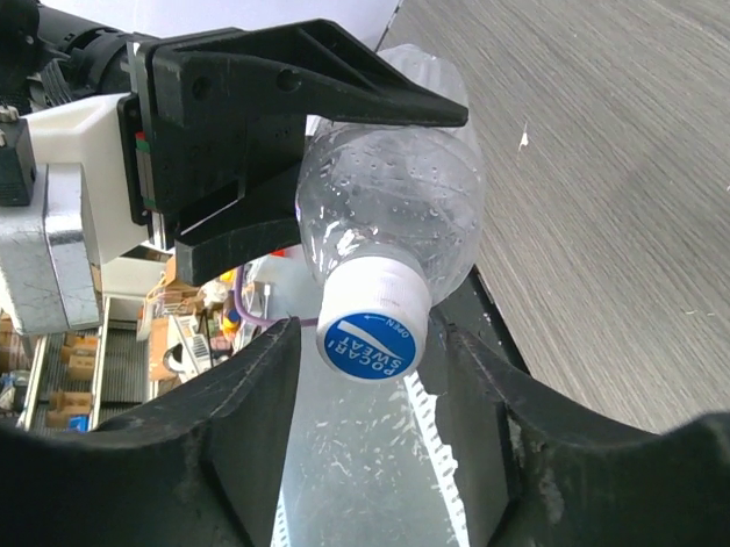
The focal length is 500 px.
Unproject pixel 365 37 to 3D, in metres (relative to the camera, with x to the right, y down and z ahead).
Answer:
(0.001, -0.333, 0.708)

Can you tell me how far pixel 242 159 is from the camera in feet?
0.705

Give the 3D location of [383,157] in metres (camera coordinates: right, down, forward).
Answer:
(0.006, -0.038, 0.164)

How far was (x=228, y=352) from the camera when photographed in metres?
2.924

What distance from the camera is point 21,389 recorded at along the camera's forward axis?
3509mm

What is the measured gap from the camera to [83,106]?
6.47 inches

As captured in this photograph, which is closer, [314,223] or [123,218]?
[314,223]

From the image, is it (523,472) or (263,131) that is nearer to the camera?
(523,472)

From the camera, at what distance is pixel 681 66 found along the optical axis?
0.295m

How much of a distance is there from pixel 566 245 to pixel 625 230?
0.046 meters

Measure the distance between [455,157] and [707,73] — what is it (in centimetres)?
20.4

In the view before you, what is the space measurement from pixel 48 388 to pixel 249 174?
4.088 meters

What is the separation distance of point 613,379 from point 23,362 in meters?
4.195

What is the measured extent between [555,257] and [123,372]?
14.251ft

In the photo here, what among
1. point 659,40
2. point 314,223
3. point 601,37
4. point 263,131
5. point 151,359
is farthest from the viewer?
point 151,359

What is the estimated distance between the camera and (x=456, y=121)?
0.211 meters

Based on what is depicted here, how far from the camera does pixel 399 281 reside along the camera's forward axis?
130 mm

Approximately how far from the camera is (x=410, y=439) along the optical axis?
0.475m

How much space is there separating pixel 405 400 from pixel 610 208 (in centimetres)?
26.5

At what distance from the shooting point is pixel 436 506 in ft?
1.410

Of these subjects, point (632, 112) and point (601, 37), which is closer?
point (632, 112)

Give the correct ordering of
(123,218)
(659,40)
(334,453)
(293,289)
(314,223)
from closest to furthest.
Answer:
(314,223)
(123,218)
(659,40)
(334,453)
(293,289)

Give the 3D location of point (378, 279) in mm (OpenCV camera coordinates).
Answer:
(4, 1, 130)
